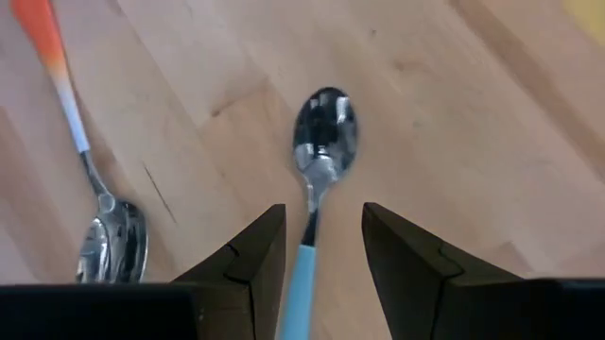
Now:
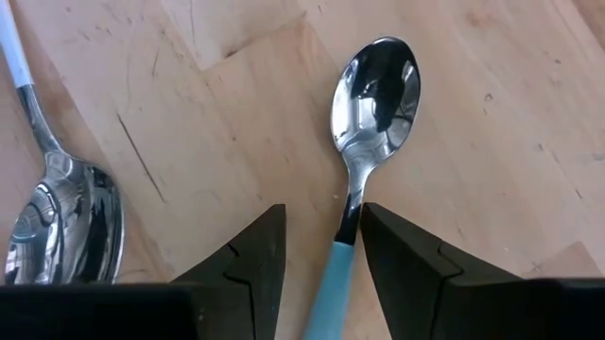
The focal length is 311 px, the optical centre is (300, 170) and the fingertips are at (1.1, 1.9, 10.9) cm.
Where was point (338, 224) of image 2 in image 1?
[302, 233]
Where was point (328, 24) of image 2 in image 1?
[285, 83]
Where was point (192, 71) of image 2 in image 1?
[191, 129]
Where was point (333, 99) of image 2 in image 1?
[291, 139]
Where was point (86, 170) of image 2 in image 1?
[123, 206]
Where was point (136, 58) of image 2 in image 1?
[153, 124]
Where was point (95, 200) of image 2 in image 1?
[130, 226]
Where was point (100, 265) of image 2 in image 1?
[131, 272]
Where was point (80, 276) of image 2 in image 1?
[120, 279]
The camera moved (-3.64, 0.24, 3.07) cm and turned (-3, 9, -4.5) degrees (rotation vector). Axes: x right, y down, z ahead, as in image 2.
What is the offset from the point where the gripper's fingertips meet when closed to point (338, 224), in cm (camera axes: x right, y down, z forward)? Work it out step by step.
In image 1: (302, 233)
Lens distortion: small
Corrected for the turn = (302, 233) rotated by (3, -9, 4.5) degrees = (249, 215)
Parallax in x = 249 - 338 = -89 px
Pixels from centre = 249 - 300 = -51 px
Depth = (focal length * move right - pixels from centre * move ahead) / parallax = (311 * (-3.64) - (-51) * 3.07) / (-89) = (-1132.04 - (-156.57)) / (-89) = -975.47 / (-89) = 11.0 cm
Right of the camera = (x - centre x) * depth / focal length = (338 - 300) * 11.0 / 311 = 1.3 cm
Down from the camera = (y - centre y) * depth / focal length = (224 - 170) * 11.0 / 311 = 1.9 cm
Offset = (right, down, depth) - fingertips = (1.3, 1.9, 11.0) - (1.1, 1.9, 10.9) = (0.2, 0.0, 0.1) cm
Between the fingers? yes
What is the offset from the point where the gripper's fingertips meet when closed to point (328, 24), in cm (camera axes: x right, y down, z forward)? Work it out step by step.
In image 1: (285, 83)
Lens distortion: small
Corrected for the turn = (285, 83) rotated by (3, -9, 4.5) degrees = (242, 60)
Parallax in x = 242 - 328 = -86 px
Pixels from centre = 242 - 300 = -58 px
Depth = (focal length * move right - pixels from centre * move ahead) / parallax = (311 * (-3.64) - (-58) * 3.07) / (-86) = (-1132.04 - (-178.06)) / (-86) = -953.98 / (-86) = 11.1 cm
Right of the camera = (x - centre x) * depth / focal length = (328 - 300) * 11.1 / 311 = 1.0 cm
Down from the camera = (y - centre y) * depth / focal length = (24 - 170) * 11.1 / 311 = -5.2 cm
Offset = (right, down, depth) - fingertips = (1.0, -5.2, 11.1) - (1.1, 1.9, 10.9) = (-0.1, -7.1, 0.2) cm
Between the fingers? no
